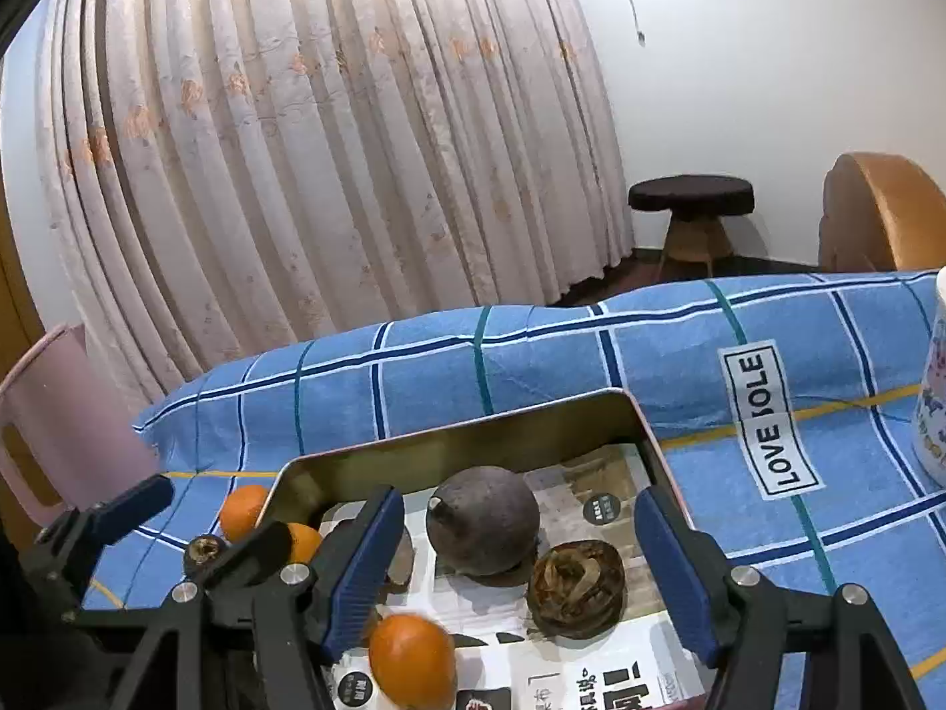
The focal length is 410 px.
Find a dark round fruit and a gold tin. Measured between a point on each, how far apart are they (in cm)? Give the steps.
Dark round fruit: pixel (483, 519), depth ≈ 15.4 cm
Gold tin: pixel (459, 439), depth ≈ 20.8 cm
Difference across the image ≈ 2.9 cm
Depth difference = 20.8 − 15.4 = 5.4 cm
Total distance = √(difference across the image² + depth difference²) = √(2.9² + 5.4²) = 6.1 cm
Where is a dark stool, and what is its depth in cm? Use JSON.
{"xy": [693, 198], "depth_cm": 150.2}
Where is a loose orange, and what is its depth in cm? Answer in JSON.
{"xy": [413, 659], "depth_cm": 11.3}
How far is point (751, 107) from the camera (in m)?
1.496
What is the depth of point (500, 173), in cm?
145.1
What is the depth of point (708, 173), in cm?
185.2
